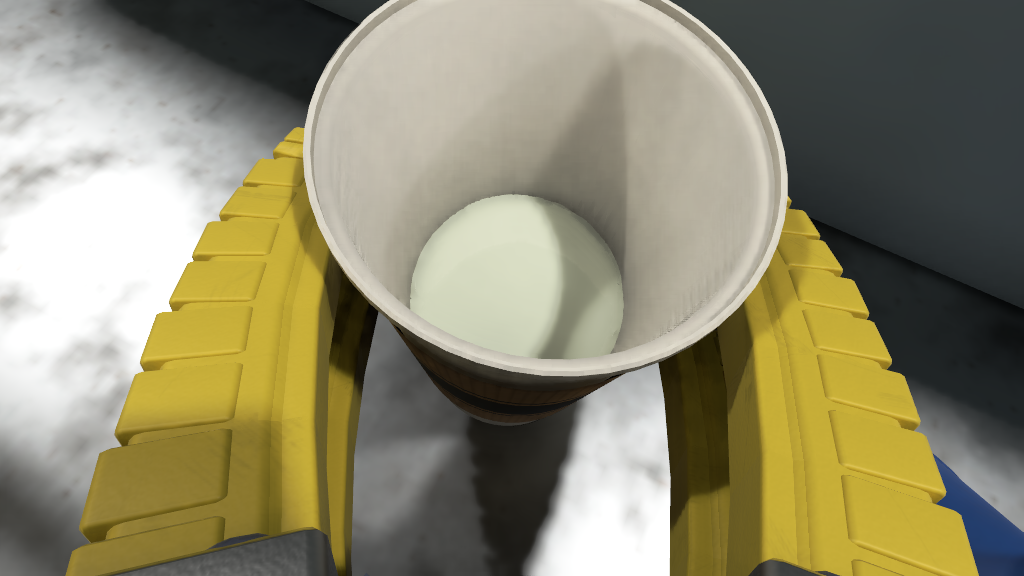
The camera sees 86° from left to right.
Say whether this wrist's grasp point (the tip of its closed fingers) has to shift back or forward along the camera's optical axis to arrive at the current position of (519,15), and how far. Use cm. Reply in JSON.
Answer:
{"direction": "back", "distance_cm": 2.4}

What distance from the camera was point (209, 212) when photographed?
0.752 ft

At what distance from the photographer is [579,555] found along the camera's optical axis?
0.607 ft

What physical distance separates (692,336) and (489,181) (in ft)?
0.324

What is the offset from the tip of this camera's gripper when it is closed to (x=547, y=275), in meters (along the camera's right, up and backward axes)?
(0.007, -0.012, -0.017)

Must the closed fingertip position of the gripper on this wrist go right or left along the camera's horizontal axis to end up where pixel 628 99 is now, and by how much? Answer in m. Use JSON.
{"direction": "right", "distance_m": 0.024}

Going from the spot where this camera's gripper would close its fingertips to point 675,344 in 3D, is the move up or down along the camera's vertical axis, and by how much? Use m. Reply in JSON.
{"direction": "down", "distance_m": 0.024}

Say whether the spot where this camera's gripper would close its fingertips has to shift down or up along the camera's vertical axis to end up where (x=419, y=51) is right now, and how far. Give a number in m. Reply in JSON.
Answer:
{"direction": "up", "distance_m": 0.035}

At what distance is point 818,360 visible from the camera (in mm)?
86

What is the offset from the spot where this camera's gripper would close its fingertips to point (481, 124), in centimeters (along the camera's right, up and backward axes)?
(-1.2, 2.8, 0.0)

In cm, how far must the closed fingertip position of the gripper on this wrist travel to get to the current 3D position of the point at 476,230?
2.6

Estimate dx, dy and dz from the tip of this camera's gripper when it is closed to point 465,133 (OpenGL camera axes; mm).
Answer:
(-16, 25, 0)

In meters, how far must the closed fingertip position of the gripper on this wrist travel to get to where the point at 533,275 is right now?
0.021

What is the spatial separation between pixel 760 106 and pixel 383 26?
0.245 feet

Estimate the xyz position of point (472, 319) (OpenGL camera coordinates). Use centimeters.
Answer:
(-1.1, -0.9, -15.7)

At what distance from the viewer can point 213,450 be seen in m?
0.064

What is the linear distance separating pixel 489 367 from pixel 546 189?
10.1 cm

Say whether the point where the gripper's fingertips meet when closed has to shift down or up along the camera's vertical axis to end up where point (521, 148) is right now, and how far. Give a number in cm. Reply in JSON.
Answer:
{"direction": "up", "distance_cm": 2.4}

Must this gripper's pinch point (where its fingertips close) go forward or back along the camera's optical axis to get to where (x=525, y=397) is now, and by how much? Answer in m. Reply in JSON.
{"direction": "back", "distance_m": 0.037}

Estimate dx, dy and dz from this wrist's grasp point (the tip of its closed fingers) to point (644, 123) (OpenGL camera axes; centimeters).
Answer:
(2.8, 2.4, 1.3)
